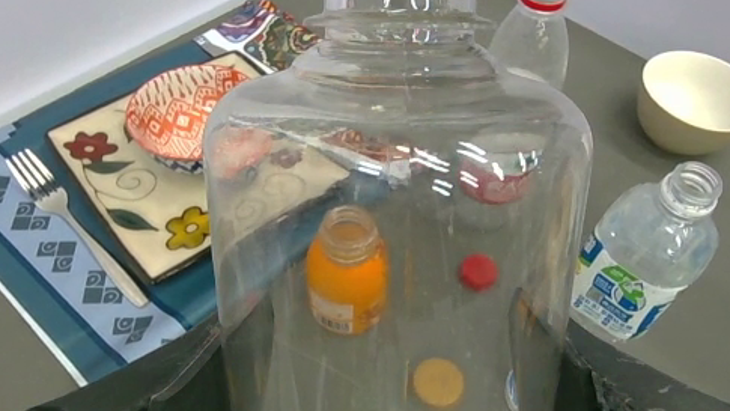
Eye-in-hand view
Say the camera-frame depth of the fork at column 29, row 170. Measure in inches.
About 20.7 inches.
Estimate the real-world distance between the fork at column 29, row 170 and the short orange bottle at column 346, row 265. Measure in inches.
About 21.7 inches.
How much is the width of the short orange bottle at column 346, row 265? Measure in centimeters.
About 1.1 centimeters.
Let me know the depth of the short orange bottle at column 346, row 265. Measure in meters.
About 0.079 meters.
